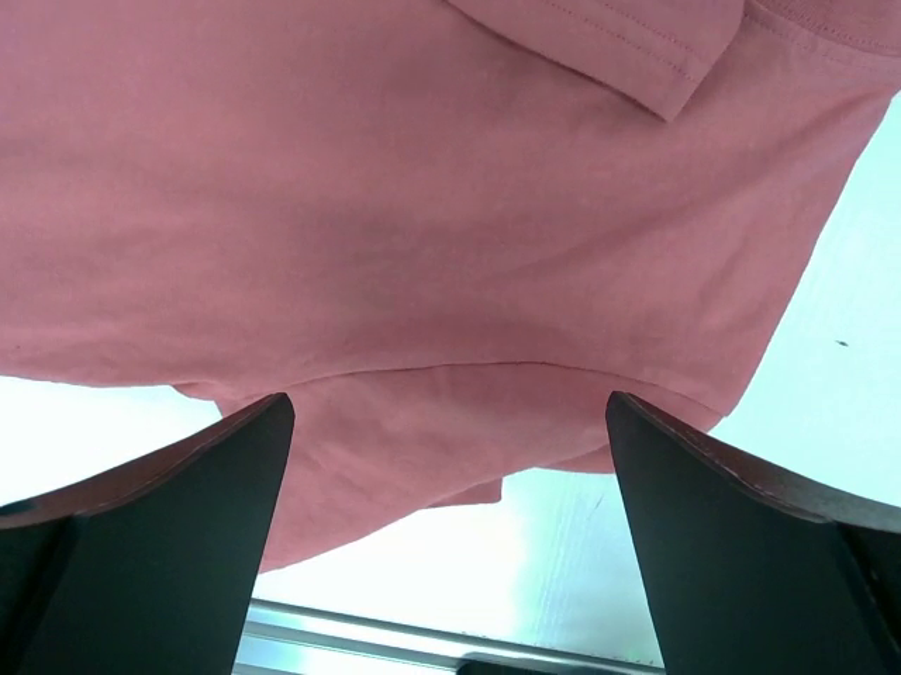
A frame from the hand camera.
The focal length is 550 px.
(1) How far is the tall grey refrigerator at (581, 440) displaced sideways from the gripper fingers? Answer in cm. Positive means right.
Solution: not in this picture
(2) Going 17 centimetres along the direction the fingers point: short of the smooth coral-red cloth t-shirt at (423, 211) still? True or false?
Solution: false
